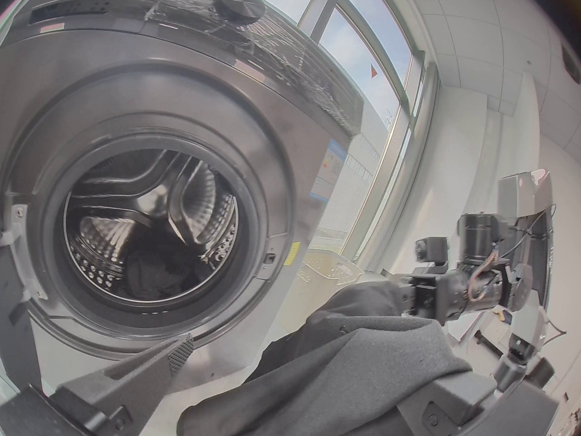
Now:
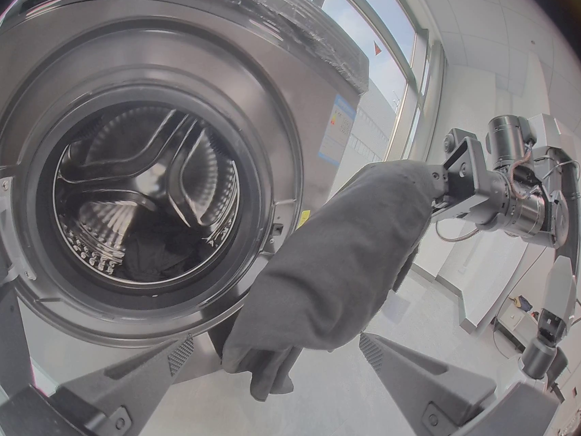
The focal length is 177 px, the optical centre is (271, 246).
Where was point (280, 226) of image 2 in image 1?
[272, 255]
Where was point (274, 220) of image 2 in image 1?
[268, 251]
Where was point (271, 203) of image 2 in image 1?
[266, 238]
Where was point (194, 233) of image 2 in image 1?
[190, 252]
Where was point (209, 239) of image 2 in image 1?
[204, 257]
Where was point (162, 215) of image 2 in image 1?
[160, 232]
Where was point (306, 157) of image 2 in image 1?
[299, 196]
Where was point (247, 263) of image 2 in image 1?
[242, 288]
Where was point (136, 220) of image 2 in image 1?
[135, 236]
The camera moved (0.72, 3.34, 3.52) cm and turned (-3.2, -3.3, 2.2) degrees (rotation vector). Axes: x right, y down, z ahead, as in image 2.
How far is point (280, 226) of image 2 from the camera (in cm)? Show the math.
Same point in image 1: (272, 255)
Lens distortion: small
With the camera's turn undone = (272, 255) rotated by (3.2, 3.3, -2.2) degrees = (282, 245)
Shift in y = 245 − 226 = 19 px
Pixels from centre = 245 − 246 = -1 px
Depth = (focal length × move down − pixels from centre × move ahead) / shift = (177 × 3.34 − (-1) × 3.52) / 19 = (591.18 − (-3.52)) / 19 = 594.7 / 19 = 31.3 cm
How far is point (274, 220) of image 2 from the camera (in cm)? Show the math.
Same point in image 1: (268, 251)
Lens distortion: small
With the camera's turn undone = (268, 251) rotated by (3.2, 3.3, -2.2) degrees = (278, 241)
Shift in y = 241 − 220 = 21 px
Pixels from centre = 241 − 246 = -5 px
Depth = (focal length × move down − pixels from centre × move ahead) / shift = (177 × 3.34 − (-5) × 3.52) / 21 = (591.18 − (-17.6)) / 21 = 608.78 / 21 = 29.0 cm
